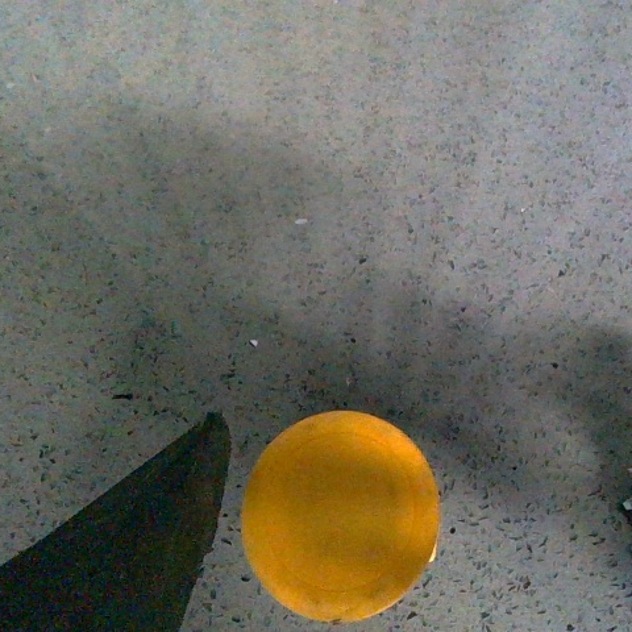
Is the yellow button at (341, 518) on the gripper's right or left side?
Left.
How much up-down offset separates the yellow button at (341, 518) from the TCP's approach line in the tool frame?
0.7 centimeters down.
